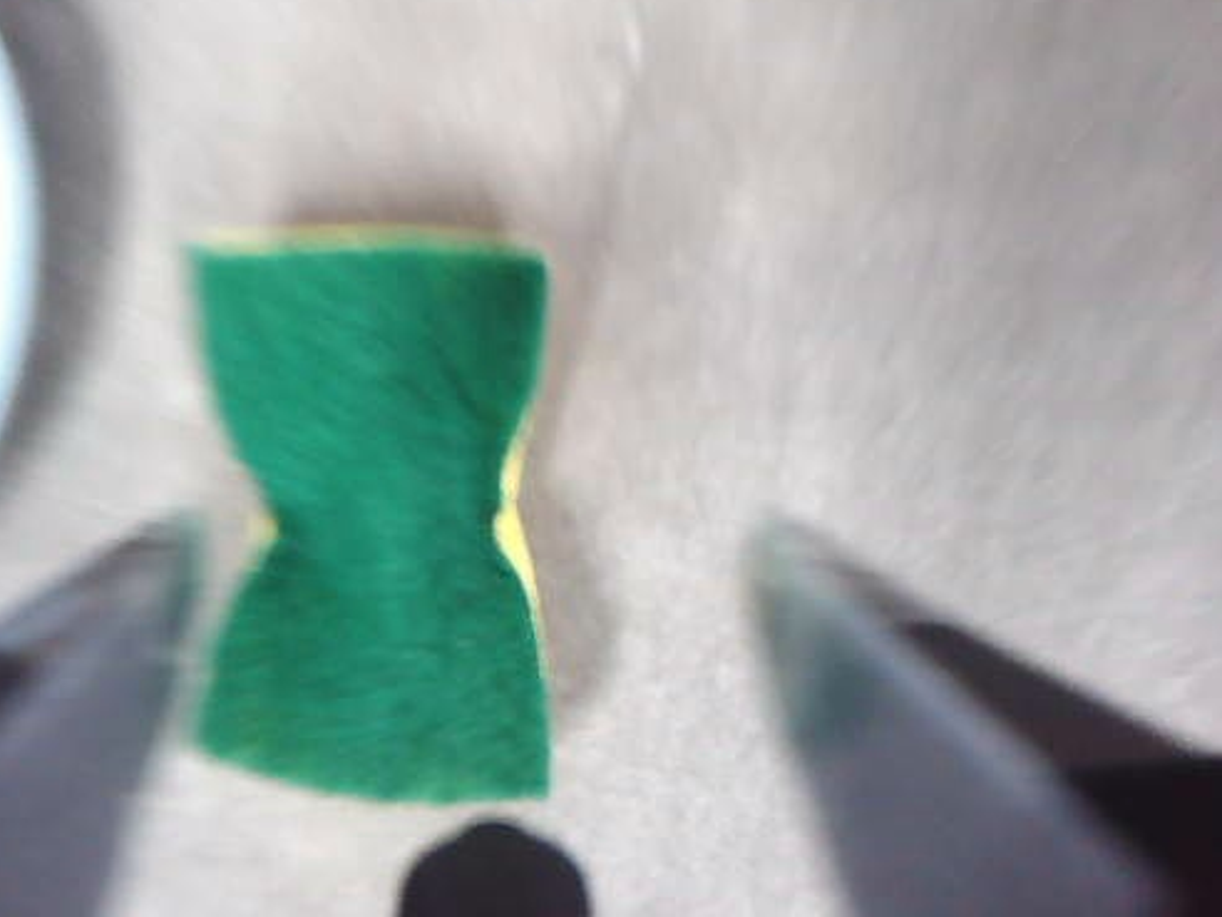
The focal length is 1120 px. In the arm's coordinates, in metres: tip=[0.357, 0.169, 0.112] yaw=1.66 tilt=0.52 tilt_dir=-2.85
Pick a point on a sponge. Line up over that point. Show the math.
Sponge: at (371, 351)
Going straight down, the gripper lands at: (517, 511)
Gap right in the picture ≈ -0.025 m
Gap up in the picture ≈ 0.027 m
Picture right, in the arm's axes = (cos(yaw), sin(yaw)) = (cos(1.66), sin(1.66)) = (-0.089, 0.996)
Picture up, in the arm's axes = (-sin(yaw), cos(yaw)) = (-0.996, -0.089)
Move = gap right × picture right + gap up × picture up = -0.025 × (-0.089, 0.996) + 0.027 × (-0.996, -0.089) = (-0.025, -0.027) m
New position = tip + move = (0.357, 0.169) + (-0.025, -0.027) = (0.332, 0.142) m
Length of the move = √((-0.025)² + (-0.027)²) = 0.037 m
Lined up before the move (within 0.02 m)? 0.037 ≥ 0.02, so no
